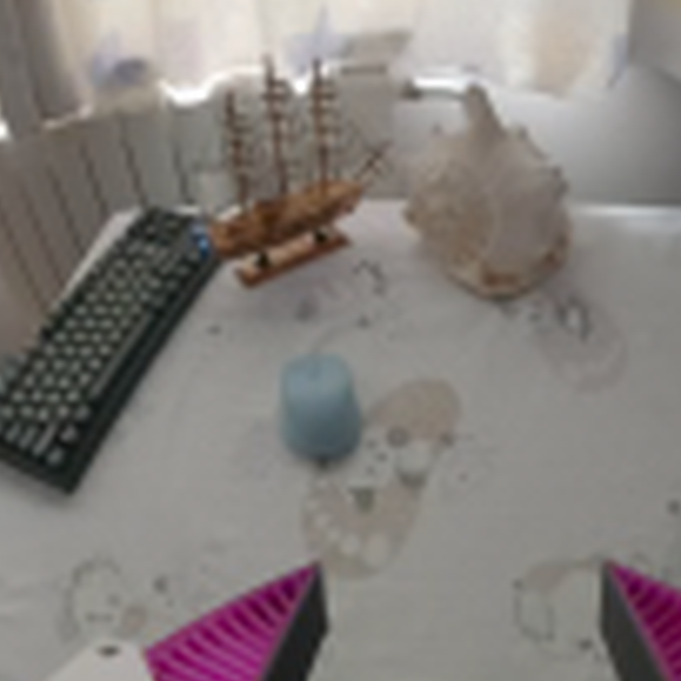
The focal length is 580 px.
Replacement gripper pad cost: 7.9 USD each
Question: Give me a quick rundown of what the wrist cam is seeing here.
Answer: The camera looks down at a table with a pale, patterned cover, with several objects spread over it and light curtains behind. There's a dark keyboard on the left, a wooden model ship and a large seashell toward the back, and a light blue candle near the middle. Magenta and dark gripper fingers show at the bottom edge.

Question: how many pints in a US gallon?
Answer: 8 pints

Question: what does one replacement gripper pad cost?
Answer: One replacement gripper pad costs 7.9 USD.

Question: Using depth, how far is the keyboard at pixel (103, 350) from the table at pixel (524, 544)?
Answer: 39.9 cm.

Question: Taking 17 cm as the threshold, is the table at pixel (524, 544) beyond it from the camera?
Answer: Yes.

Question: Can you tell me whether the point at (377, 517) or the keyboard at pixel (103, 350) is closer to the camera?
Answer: The point at (377, 517).

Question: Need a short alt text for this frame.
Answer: Gripper view of a tabletop with assorted objects

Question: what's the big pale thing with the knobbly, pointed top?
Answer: It's a large seashell.

